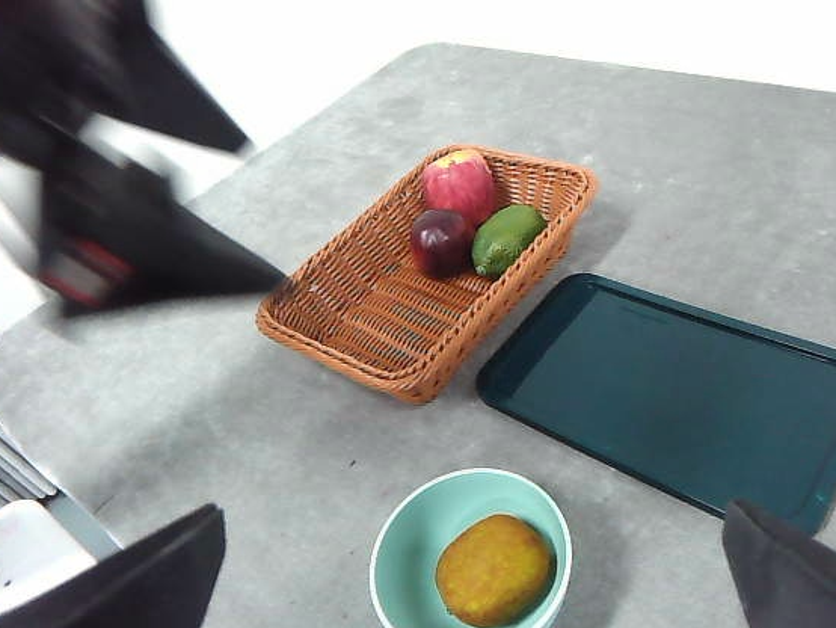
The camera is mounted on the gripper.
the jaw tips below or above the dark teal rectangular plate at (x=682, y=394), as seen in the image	below
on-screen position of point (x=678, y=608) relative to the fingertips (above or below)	below
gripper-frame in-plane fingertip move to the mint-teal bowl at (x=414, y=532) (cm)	left: 3.9, then down: 19.2
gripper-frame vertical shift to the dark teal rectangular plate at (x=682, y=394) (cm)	down: 13.4
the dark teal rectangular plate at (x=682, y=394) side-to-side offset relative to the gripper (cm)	right: 15.4
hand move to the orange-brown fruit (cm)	right: 1.1, then down: 18.8, then forward: 22.5
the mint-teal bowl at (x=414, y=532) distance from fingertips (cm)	33.3
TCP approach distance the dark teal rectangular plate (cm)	35.5
